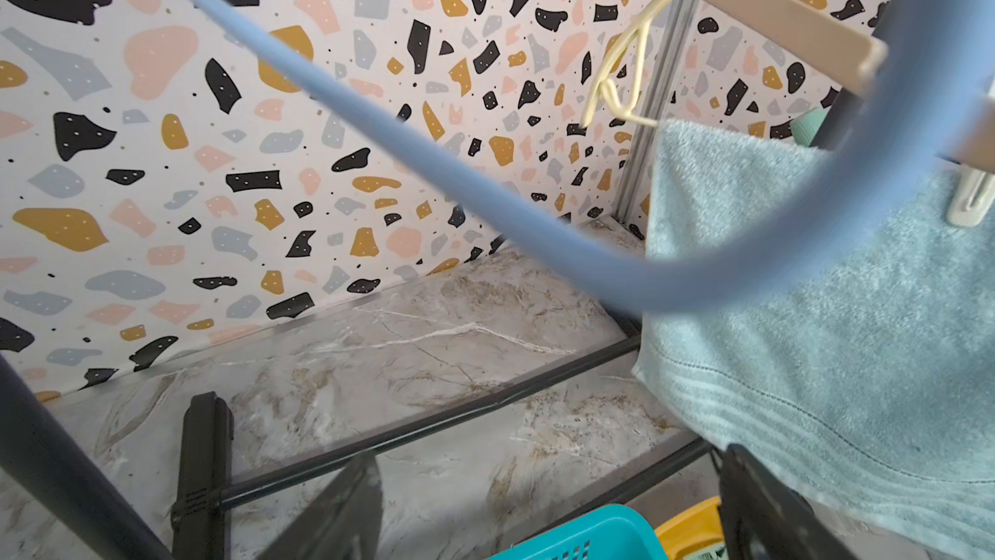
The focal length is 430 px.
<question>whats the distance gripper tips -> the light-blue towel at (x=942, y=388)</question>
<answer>31.8 cm.</answer>
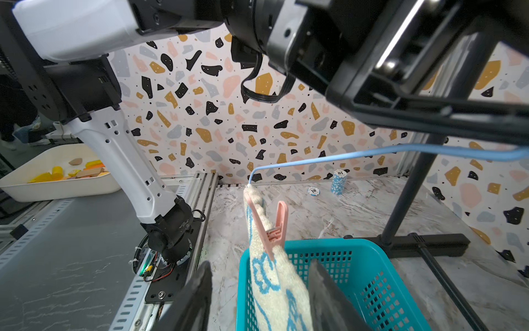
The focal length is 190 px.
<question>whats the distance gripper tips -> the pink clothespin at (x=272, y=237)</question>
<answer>7.5 cm.</answer>
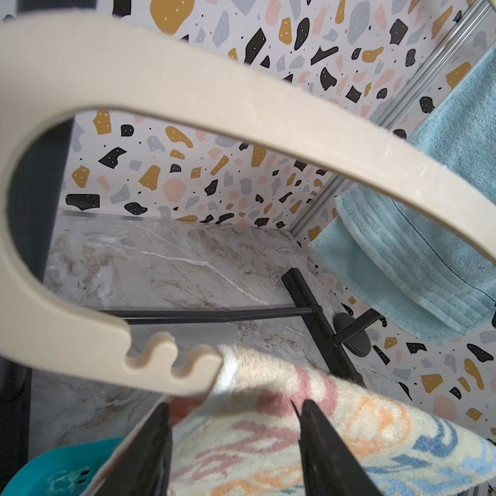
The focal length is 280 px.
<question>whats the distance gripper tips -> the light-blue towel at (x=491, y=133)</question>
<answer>44.2 cm.</answer>
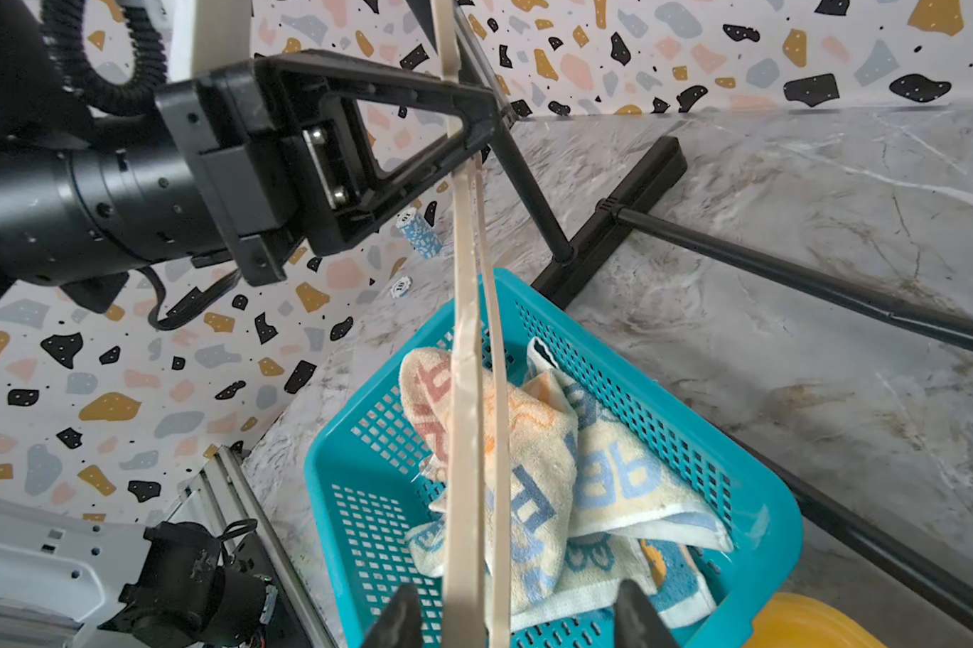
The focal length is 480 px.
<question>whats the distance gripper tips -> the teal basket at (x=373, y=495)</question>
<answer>41.2 cm.</answer>
